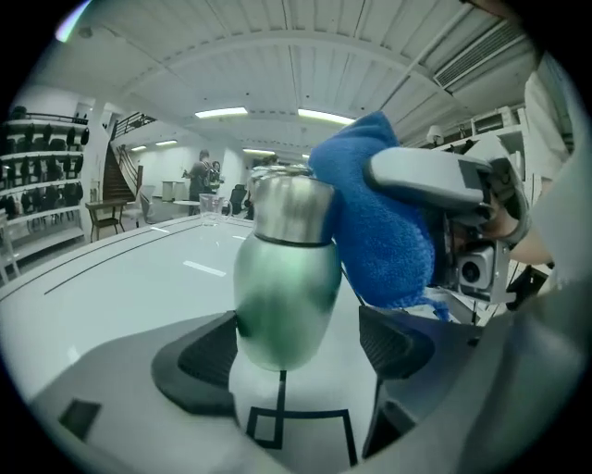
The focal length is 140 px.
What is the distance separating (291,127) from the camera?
9.708ft

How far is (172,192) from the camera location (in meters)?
3.93

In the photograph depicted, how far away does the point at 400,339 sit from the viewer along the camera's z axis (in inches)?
2.87

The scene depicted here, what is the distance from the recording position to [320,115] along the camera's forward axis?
6.038 ft

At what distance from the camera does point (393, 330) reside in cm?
7.6

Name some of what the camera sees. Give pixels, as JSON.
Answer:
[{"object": "container", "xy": [282, 297]}, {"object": "cloth", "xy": [379, 232]}]

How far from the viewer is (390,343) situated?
3.06 inches

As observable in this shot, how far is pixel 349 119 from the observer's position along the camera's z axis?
179.3cm

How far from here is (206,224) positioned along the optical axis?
39.1 centimetres
